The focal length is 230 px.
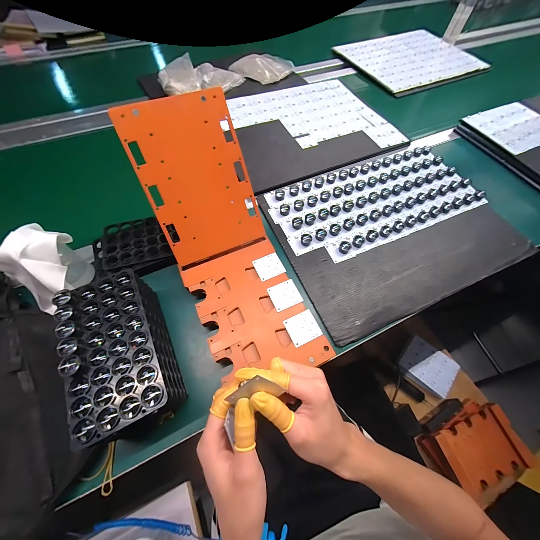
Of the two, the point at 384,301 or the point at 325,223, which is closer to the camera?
the point at 384,301

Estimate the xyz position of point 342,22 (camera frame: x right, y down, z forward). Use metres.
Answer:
(0.509, -1.745, 1.619)

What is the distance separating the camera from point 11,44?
83.6 centimetres

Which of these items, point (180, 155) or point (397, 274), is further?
point (397, 274)

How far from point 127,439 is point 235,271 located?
0.275 meters

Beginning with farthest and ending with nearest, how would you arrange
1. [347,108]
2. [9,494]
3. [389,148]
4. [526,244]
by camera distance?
[347,108]
[389,148]
[526,244]
[9,494]

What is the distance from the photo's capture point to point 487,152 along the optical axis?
60.9cm

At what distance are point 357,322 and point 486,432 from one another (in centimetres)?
73.0

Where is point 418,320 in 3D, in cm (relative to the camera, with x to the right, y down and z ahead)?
(59.2, 20.2, 91.6)

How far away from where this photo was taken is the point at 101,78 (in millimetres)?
1766

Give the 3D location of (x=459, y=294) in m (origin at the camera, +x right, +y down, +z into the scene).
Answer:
(1.153, 0.150, 1.394)

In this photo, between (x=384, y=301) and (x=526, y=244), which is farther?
(x=526, y=244)

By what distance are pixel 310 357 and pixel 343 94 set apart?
786 millimetres

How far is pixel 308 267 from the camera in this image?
438mm

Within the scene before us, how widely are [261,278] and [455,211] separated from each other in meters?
0.462

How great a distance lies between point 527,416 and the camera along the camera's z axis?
131.0 cm

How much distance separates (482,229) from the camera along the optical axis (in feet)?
1.611

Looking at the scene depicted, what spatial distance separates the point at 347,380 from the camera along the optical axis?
70.8 centimetres

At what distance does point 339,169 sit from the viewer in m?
0.551

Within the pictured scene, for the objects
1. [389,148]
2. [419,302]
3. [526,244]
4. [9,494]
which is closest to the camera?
[9,494]

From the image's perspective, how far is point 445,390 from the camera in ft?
2.610

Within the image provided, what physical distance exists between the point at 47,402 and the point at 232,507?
0.301m

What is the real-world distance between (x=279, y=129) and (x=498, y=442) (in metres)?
1.126
